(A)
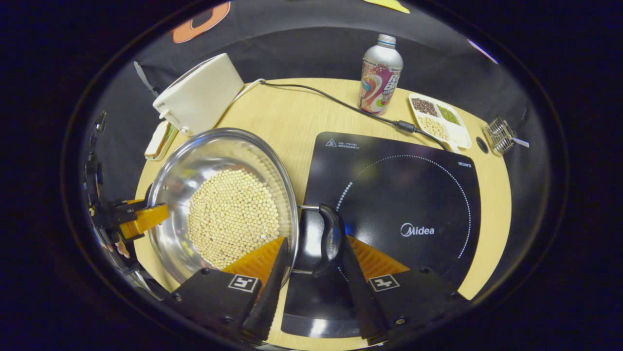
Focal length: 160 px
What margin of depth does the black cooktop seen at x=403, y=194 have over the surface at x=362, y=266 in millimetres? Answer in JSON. {"answer_mm": 61}
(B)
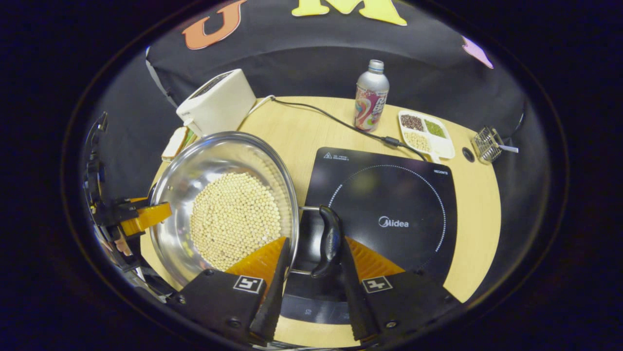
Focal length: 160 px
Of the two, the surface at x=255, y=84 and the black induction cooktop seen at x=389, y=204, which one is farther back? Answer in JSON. {"answer": "surface at x=255, y=84"}
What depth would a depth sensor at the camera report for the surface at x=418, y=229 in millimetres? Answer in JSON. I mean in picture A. {"answer_mm": 125}
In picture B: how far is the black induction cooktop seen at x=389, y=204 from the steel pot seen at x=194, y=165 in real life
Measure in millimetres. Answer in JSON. {"answer_mm": 303}
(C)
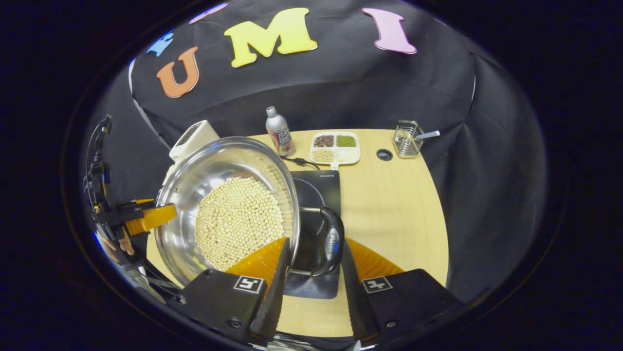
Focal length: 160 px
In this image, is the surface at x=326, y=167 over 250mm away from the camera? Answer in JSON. {"answer": true}
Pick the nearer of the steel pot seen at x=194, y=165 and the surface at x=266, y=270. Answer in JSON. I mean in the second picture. {"answer": "surface at x=266, y=270"}
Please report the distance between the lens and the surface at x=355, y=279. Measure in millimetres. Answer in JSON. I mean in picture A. {"answer_mm": 72}
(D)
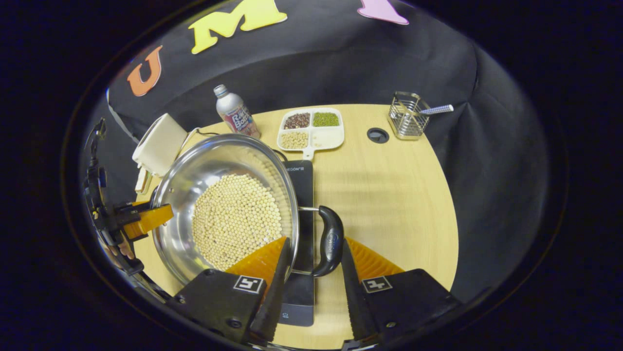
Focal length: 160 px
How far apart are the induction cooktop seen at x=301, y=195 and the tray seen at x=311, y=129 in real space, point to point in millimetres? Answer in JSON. {"answer_mm": 203}
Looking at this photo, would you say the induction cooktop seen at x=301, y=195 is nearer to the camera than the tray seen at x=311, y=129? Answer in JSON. {"answer": true}
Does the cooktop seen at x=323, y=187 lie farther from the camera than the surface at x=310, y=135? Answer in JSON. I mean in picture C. {"answer": false}
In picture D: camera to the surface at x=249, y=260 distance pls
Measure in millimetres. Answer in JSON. {"answer_mm": 96}
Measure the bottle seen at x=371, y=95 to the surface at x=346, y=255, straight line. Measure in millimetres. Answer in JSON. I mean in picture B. {"answer_mm": 253}
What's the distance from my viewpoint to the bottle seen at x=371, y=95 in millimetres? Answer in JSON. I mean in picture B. {"answer_mm": 208}
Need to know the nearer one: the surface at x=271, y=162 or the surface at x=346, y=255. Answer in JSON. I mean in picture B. {"answer": "surface at x=346, y=255"}
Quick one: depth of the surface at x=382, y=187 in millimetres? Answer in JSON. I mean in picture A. {"answer_mm": 151}
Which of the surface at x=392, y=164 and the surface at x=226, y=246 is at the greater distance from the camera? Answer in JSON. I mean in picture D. {"answer": "surface at x=392, y=164"}
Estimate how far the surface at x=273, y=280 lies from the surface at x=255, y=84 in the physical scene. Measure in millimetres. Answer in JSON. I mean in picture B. {"answer_mm": 623}
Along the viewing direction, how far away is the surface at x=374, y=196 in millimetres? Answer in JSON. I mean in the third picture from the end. {"answer_mm": 196}
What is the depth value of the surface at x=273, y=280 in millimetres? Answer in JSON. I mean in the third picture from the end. {"answer_mm": 72}
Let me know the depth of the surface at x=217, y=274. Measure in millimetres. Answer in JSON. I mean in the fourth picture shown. {"answer_mm": 62}
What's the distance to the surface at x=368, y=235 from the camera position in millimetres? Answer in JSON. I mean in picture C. {"answer_mm": 284}
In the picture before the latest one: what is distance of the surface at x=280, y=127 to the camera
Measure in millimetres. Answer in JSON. {"answer_mm": 381}
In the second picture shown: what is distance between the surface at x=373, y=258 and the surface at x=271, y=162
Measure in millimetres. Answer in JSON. {"answer_mm": 152}
